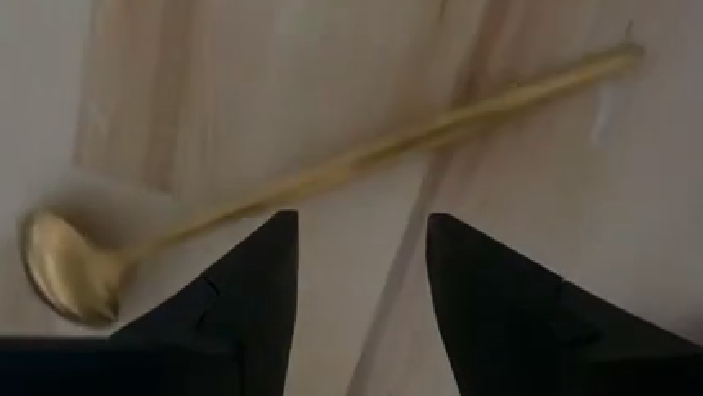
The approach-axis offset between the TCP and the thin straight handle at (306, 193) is 1 inch.
